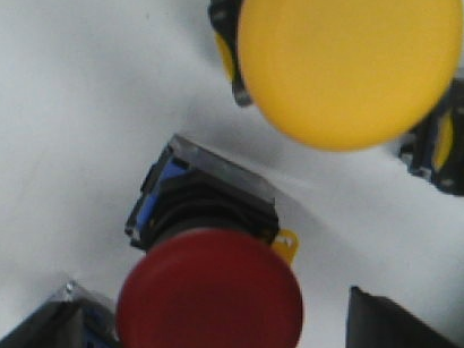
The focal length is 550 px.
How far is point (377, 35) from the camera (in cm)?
9.3
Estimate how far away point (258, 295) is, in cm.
11.1
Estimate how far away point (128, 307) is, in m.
0.11
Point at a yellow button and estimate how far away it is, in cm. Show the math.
Pixel: (351, 45)
Edges: (239, 56), (458, 56)
Size in the image = 458 - 239 = 219 px
Actual size: about 3.7 cm
Distance = focal length * actual size / size in the image = 550 * 3.7 / 219 = 9.3 cm
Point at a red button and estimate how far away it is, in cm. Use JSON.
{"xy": [209, 315], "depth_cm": 11.2}
